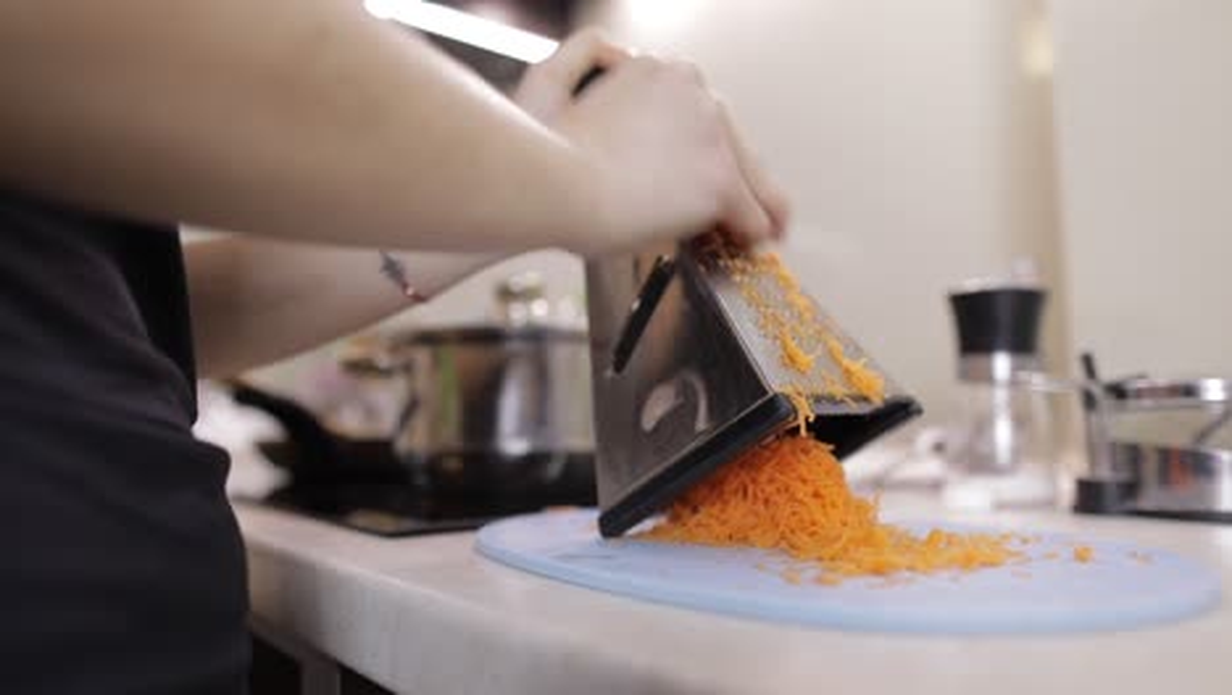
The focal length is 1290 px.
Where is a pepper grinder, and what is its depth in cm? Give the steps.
Pixel: (1001, 398)
Endpoints: (999, 280), (1001, 506)
Apparent span = √((1001 − 999)² + (506 − 280)²) = 226 px
True span ≈ 18.0 cm
Distance = focal length × true span / apparent span = 1290 × 18.0 / 226 = 102.7 cm
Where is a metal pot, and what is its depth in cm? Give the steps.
Pixel: (493, 404)
Endpoints: (346, 364), (590, 427)
Apparent span = √((590 − 346)² + (427 − 364)²) = 252 px
True span ≈ 22.9 cm
Distance = focal length × true span / apparent span = 1290 × 22.9 / 252 = 117.2 cm
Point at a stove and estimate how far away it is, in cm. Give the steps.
Pixel: (414, 504)
Endpoints: (264, 501), (593, 504)
Apparent span = √((593 − 264)² + (504 − 501)²) = 329 px
True span ≈ 24.6 cm
Distance = focal length × true span / apparent span = 1290 × 24.6 / 329 = 96.5 cm
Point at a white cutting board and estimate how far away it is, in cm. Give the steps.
Pixel: (867, 601)
Endpoints: (477, 548), (1214, 601)
Apparent span = √((1214 − 477)² + (601 − 548)²) = 739 px
True span ≈ 32.7 cm
Distance = focal length × true span / apparent span = 1290 × 32.7 / 739 = 57.1 cm
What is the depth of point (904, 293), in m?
1.357
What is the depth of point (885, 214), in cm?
138.6
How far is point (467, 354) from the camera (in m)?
1.167
